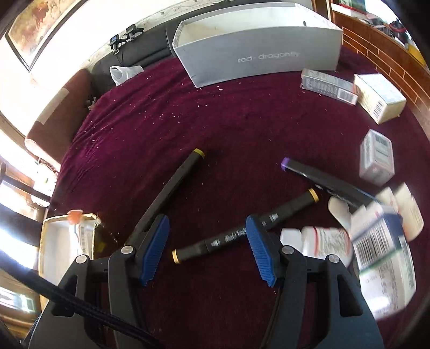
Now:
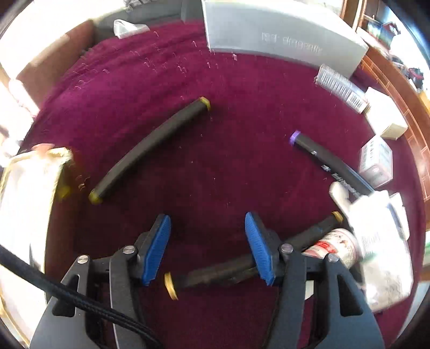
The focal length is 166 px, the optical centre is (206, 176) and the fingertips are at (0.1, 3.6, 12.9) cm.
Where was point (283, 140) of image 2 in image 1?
[275, 167]
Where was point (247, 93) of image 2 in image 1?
[236, 127]
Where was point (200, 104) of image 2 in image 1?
[196, 154]
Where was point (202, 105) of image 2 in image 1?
[198, 155]
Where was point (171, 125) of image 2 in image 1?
[177, 179]
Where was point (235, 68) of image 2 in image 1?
[223, 102]
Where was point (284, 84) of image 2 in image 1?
[271, 103]
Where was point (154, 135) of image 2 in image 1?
[165, 190]
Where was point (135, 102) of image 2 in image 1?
[144, 158]
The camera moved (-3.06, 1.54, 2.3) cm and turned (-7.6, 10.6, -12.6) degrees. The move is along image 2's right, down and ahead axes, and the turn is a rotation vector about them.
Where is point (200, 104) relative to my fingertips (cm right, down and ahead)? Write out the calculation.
In image 1: (196, 154)
Lens distortion: small
Without the rotation = (196, 154) rotated by (7.6, -10.6, 12.6) degrees = (172, 125)
Shift in x = 172 - 200 = -28 px
Pixels from centre = 172 - 206 = -34 px
Depth = (focal length * move right - pixels from centre * move ahead) / shift = (166 * (-3.06) - (-34) * 2.3) / (-28) = (-507.96 - (-78.2)) / (-28) = -429.76 / (-28) = 15.3 cm
Right of the camera: about -0.6 cm
Down from the camera: about -7.2 cm
From the fingertips = (right, down, depth) - fingertips = (-0.6, -7.2, 15.3) - (0.1, 3.6, 12.9) = (-0.7, -10.8, 2.4) cm
If I closed now, would that point be between the fingertips? no
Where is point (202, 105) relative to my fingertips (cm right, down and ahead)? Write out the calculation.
In image 1: (198, 155)
Lens distortion: small
Without the rotation = (198, 155) rotated by (7.6, -10.6, 12.6) degrees = (174, 127)
Shift in x = 174 - 202 = -28 px
Pixels from centre = 174 - 206 = -32 px
Depth = (focal length * move right - pixels from centre * move ahead) / shift = (166 * (-3.06) - (-32) * 2.3) / (-28) = (-507.96 - (-73.6)) / (-28) = -434.36 / (-28) = 15.5 cm
Right of the camera: about -0.4 cm
Down from the camera: about -7.1 cm
From the fingertips = (right, down, depth) - fingertips = (-0.4, -7.1, 15.5) - (0.1, 3.6, 12.9) = (-0.5, -10.7, 2.6) cm
If I closed now, would that point be between the fingertips? no
